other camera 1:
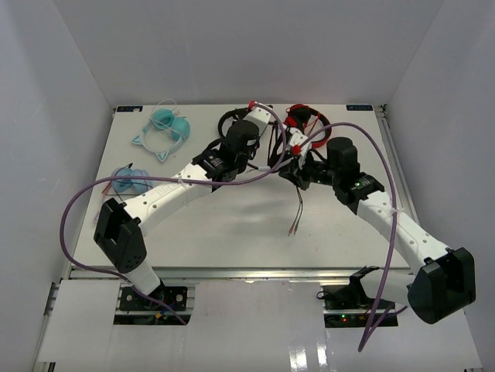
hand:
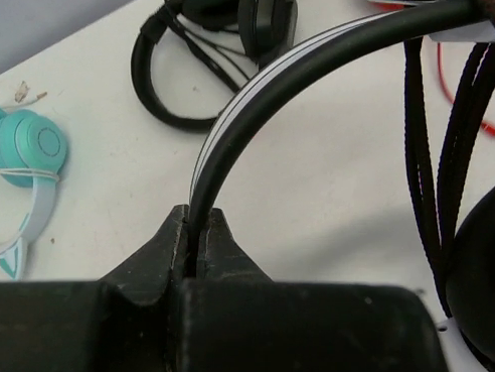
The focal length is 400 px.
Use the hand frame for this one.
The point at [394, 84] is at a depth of thirty-nine centimetres.
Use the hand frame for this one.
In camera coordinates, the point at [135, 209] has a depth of forty-three centimetres.
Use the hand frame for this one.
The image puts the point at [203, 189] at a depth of eleven centimetres.
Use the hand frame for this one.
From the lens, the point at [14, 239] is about forty-two centimetres away.
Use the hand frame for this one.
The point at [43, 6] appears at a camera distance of forty-eight centimetres.
